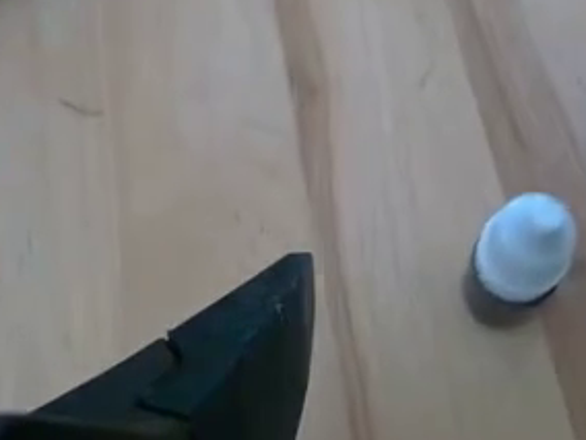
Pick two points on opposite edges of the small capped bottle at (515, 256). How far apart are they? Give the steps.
Real span ≈ 1.7 cm
Endpoints: (484, 225), (550, 291)
Span in the image = √((550 - 484)² + (291 - 225)²) = 93 px
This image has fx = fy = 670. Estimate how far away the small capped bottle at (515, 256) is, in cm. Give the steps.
Distance = focal length × real span / span in the image = 670 × 1.7 / 93 = 12.2 cm
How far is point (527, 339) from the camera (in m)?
0.150
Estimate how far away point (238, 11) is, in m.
0.187
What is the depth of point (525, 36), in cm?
18.3
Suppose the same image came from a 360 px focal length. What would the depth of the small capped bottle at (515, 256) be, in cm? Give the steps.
Distance = focal length × real span / span in the image = 360 × 1.7 / 93 = 6.6 cm
